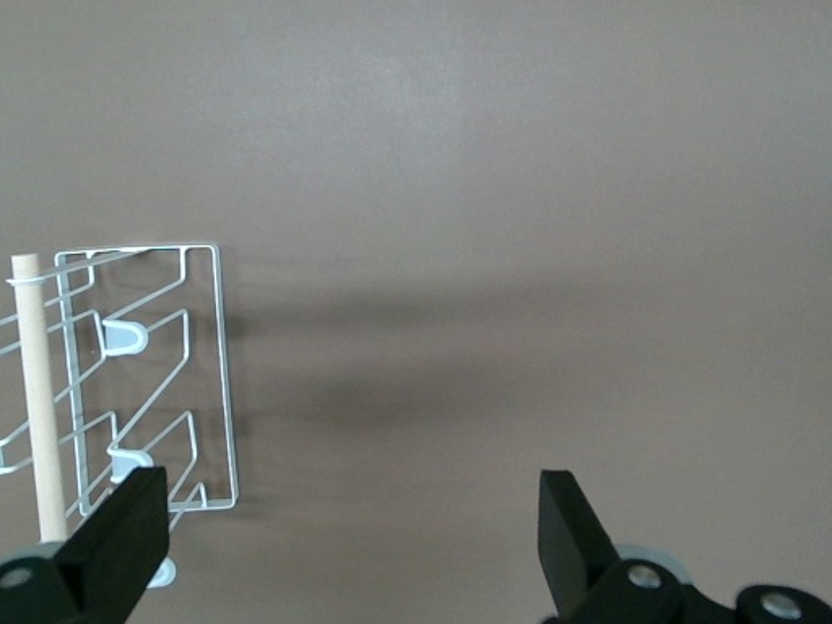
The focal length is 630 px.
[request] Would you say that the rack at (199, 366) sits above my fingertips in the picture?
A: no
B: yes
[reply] B
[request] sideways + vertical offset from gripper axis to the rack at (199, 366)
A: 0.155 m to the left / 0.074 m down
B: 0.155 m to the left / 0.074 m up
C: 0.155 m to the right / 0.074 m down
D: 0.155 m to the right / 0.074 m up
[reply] A
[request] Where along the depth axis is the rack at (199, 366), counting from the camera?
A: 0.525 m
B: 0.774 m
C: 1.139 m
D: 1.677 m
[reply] A
